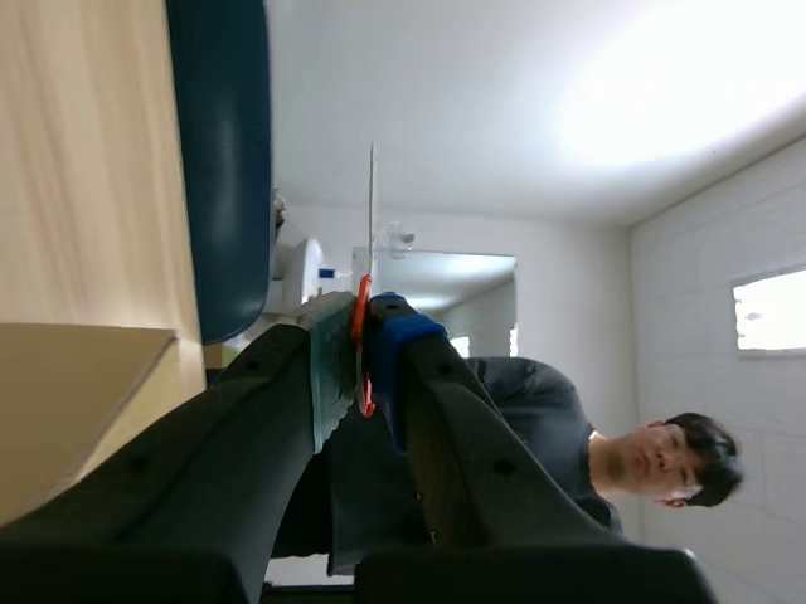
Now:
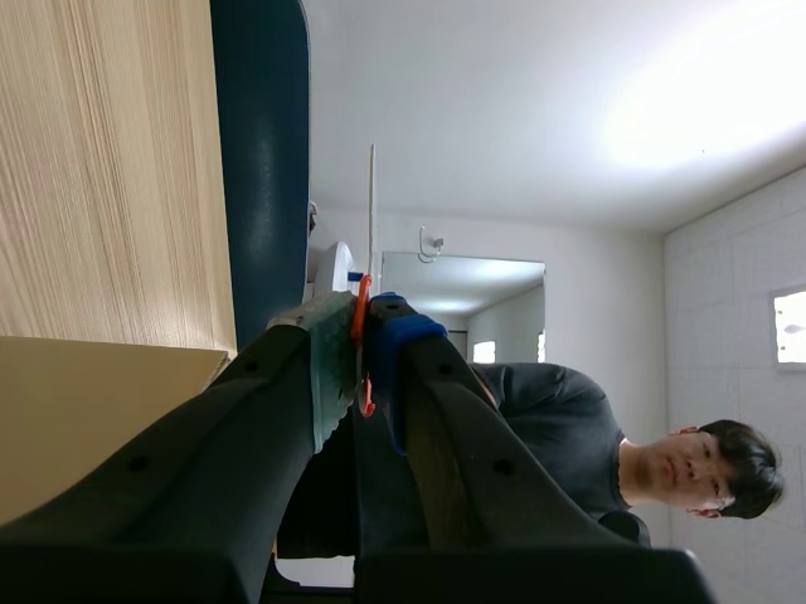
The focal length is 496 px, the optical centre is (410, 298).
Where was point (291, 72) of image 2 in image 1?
[250, 56]
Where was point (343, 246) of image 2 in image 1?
[313, 242]
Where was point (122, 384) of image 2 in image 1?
[57, 363]
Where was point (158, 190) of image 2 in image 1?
[106, 173]
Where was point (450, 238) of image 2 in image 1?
[421, 233]
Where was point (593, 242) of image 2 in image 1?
[562, 236]
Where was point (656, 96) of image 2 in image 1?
[620, 90]
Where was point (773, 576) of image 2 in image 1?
[737, 555]
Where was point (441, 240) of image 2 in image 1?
[412, 236]
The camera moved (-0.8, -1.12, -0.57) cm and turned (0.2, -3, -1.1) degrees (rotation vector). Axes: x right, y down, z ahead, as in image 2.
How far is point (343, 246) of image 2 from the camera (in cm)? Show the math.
Match in image 1: (313, 242)
Lens distortion: small
Without the rotation = (313, 242) rotated by (-0.2, 3, 1.1) degrees = (341, 243)
Parallax in y = 243 - 246 = -3 px, too small to triangulate
Depth ≈ 251.8 cm
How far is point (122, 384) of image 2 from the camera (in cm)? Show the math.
Match in image 1: (57, 363)
Lens distortion: small
Without the rotation = (57, 363) rotated by (-0.2, 3, 1.1) degrees = (93, 356)
Parallax in x = 93 - 122 = -29 px
Pixels from centre = 93 - 410 = -317 px
Depth = (focal length * move right - pixels from centre * move ahead) / parallax = (496 * (-0.8) - (-317) * (-0.57)) / (-29) = (-396.8 - 180.69) / (-29) = -577.49 / (-29) = 19.9 cm
